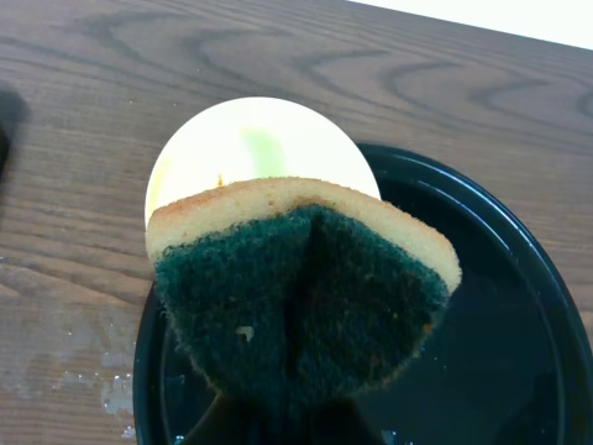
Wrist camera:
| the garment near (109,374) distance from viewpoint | Not in the image. |
| the sponge near (303,297) z-depth | 73 millimeters. |
| range to the surface at (339,364) | 72 millimeters. |
| nearer of the surface at (562,249) and the surface at (586,114) | The surface at (562,249). |
